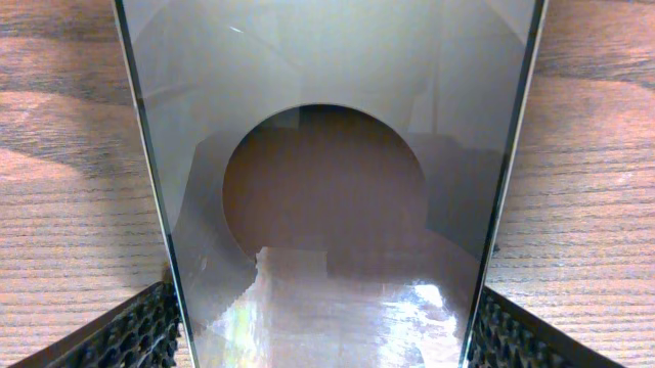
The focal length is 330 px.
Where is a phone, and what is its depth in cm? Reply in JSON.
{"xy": [331, 108], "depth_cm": 7.1}
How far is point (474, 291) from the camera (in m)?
0.09
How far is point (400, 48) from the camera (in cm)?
6.5
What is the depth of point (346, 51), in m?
0.07
